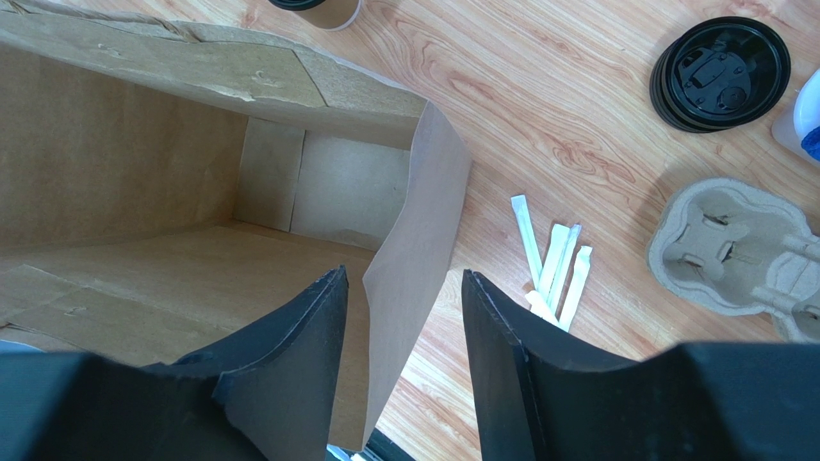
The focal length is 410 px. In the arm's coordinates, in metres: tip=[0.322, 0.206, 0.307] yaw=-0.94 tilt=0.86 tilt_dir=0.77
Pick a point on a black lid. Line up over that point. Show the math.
Black lid: at (721, 72)
Going straight down, the gripper lands at: (402, 276)
Error right in the picture ≈ 0.234 m
Error up in the picture ≈ 0.142 m
Picture right, in the arm's axes = (cos(yaw), sin(yaw)) = (cos(-0.94), sin(-0.94)) = (0.590, -0.808)
Picture up, in the arm's axes = (-sin(yaw), cos(yaw)) = (0.808, 0.590)
Move = error right * picture right + error up * picture up = 0.234 * (0.590, -0.808) + 0.142 * (0.808, 0.590) = (0.253, -0.105) m
New position = tip + move = (0.322, 0.206) + (0.253, -0.105) = (0.575, 0.101) m
Distance to move = sqrt(0.253^2 + (-0.105)^2) = 0.274 m
Already lined up (within 0.02 m)? 0.274 >= 0.02, so no
